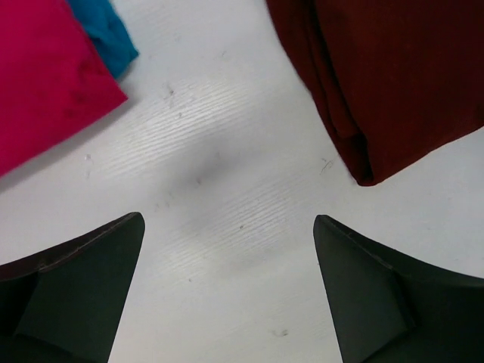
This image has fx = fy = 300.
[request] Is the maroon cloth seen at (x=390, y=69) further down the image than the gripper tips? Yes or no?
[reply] No
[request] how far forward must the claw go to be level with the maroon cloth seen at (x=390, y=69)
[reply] 6.6 inches
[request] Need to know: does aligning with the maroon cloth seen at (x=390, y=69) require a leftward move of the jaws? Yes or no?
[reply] No
